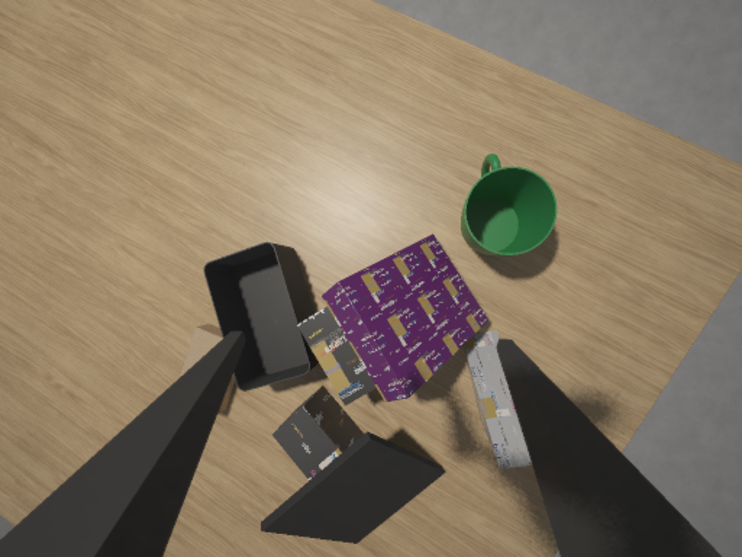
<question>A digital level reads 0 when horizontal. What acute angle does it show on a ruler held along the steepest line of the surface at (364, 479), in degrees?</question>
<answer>42°</answer>
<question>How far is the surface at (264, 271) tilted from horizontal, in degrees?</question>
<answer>0°</answer>
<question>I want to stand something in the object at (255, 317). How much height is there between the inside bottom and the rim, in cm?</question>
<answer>7.1 cm</answer>
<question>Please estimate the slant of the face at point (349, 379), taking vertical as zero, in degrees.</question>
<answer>90°</answer>
